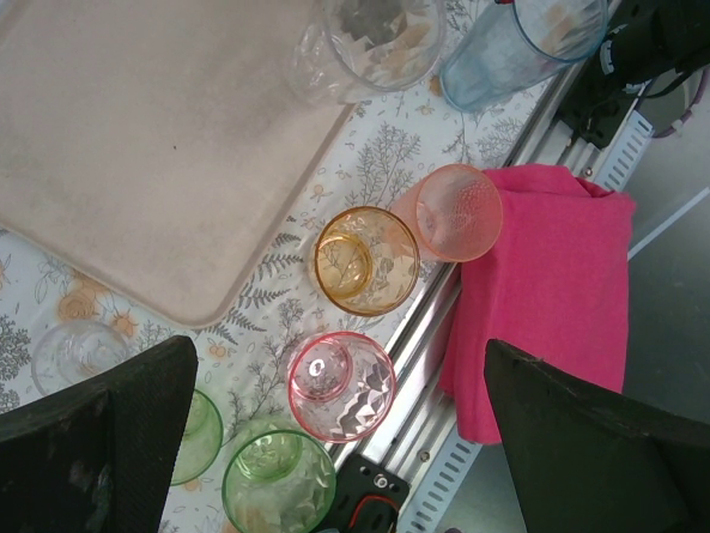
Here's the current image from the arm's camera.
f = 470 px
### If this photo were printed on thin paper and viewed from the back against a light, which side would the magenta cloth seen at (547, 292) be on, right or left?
left

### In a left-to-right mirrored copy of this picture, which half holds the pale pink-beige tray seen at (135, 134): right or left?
right

